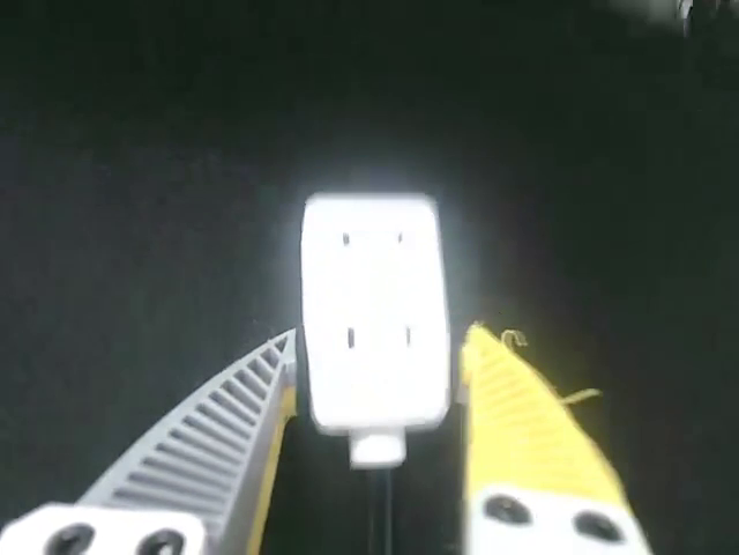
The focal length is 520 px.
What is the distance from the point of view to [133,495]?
0.079m

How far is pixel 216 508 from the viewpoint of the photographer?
0.078 metres

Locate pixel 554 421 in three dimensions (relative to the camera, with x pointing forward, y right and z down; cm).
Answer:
(9.6, 3.6, 2.8)

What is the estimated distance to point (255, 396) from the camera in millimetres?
104

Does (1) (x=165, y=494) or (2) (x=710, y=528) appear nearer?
(1) (x=165, y=494)

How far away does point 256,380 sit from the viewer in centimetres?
10.6

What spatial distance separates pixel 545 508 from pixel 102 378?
0.368 feet

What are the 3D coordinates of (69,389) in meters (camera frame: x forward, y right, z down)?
(0.136, -0.074, 0.031)

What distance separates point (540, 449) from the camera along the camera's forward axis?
0.090 metres

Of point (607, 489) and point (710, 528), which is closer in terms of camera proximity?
point (607, 489)

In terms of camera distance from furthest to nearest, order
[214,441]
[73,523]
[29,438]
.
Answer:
1. [29,438]
2. [214,441]
3. [73,523]

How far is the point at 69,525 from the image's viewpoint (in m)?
0.070

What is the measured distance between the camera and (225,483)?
0.272 ft

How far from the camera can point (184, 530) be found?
0.230 ft

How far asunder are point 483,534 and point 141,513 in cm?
4.7

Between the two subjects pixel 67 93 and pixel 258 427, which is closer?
pixel 258 427

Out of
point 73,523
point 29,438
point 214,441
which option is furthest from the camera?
point 29,438

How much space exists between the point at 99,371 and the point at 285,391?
0.189ft

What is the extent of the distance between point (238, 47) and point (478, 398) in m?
0.121

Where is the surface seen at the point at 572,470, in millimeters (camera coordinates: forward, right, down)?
(85, 35, 32)

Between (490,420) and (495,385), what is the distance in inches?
0.44

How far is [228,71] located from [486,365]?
4.40 inches

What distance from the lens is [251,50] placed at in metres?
0.158
